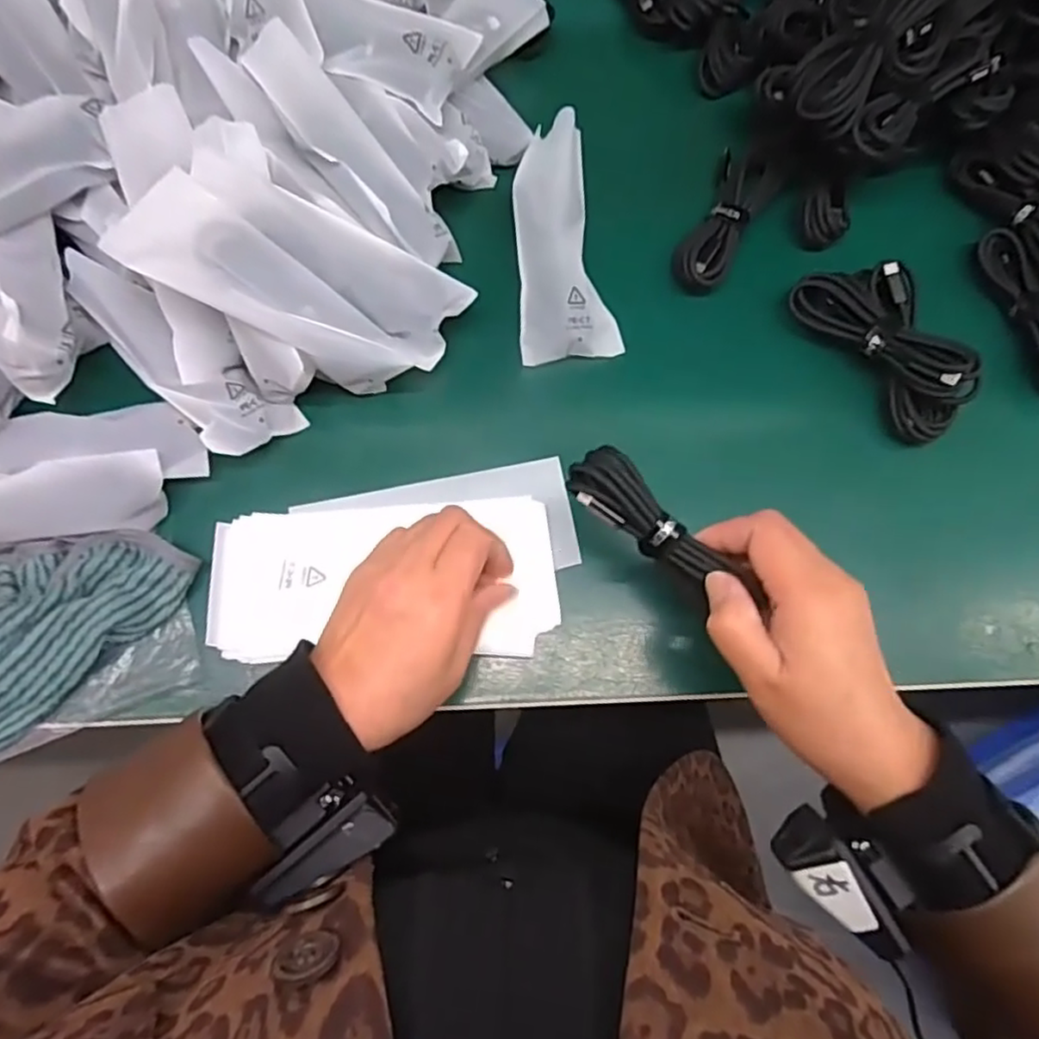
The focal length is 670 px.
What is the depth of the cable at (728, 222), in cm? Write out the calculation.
Endpoints: (761, 151), (687, 293)
Physical size ≈ 10.3 cm
Apparent size = sqrt((761 - 687)^2 + (293 - 151)^2) = 160 px
Depth = focal length * physical size / apparent size = 670 * 10.3 / 160 = 43.1 cm
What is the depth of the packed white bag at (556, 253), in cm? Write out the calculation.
Endpoints: (561, 109), (597, 358)
Physical size ≈ 15.5 cm
Apparent size = sqrt((597 - 561)^2 + (358 - 109)^2) = 252 px
Depth = focal length * physical size / apparent size = 670 * 15.5 / 252 = 41.2 cm
